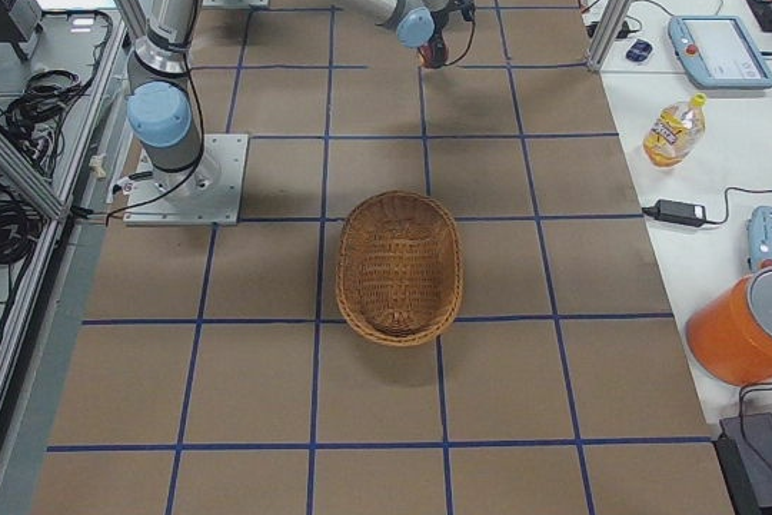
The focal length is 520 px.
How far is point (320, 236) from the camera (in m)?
1.155
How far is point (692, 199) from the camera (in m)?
1.290
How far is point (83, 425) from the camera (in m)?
0.963
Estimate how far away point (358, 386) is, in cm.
99.7
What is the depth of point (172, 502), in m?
0.900
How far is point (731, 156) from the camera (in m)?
1.355
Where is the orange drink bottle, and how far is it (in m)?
(678, 128), 1.252 m
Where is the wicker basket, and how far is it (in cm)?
(401, 271), 109.2 cm
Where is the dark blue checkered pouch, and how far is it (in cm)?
(639, 50), 152.0 cm
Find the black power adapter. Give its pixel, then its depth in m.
(689, 213), 1.247 m
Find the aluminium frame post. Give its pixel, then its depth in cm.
(619, 15), 126.2 cm
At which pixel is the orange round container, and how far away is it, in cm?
(766, 325), 91.4 cm
